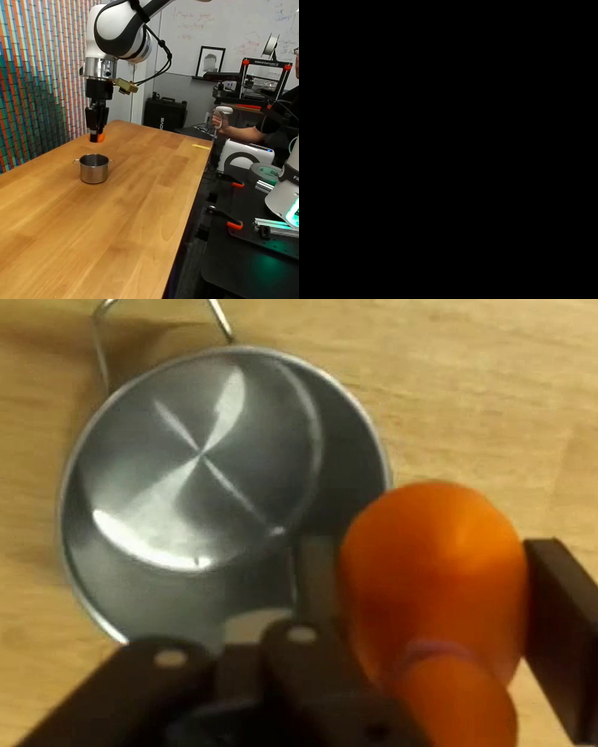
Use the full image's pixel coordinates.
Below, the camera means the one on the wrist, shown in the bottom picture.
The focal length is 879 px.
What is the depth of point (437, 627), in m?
0.153
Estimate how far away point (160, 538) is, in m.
0.292
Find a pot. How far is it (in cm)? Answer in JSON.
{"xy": [204, 479], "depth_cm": 29.0}
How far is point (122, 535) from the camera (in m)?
0.288
